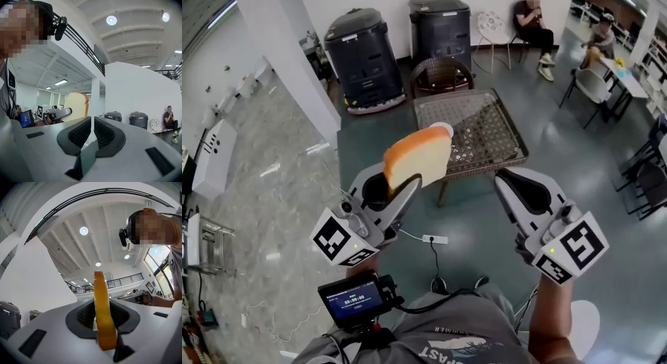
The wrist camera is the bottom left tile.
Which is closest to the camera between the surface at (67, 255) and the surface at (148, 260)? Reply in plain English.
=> The surface at (148, 260) is nearer the lens.
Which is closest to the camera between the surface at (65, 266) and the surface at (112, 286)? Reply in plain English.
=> The surface at (112, 286) is nearer the lens.
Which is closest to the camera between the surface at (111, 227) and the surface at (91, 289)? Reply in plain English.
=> The surface at (111, 227) is nearer the lens.
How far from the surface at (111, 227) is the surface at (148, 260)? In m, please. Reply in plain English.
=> That's roughly 4.50m.
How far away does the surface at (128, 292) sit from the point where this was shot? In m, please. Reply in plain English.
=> 5.77m.
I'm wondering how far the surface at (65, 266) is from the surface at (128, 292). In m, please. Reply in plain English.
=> Looks like 9.07m.
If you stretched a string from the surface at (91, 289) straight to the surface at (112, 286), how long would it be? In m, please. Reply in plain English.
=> Somewhere around 2.41m.
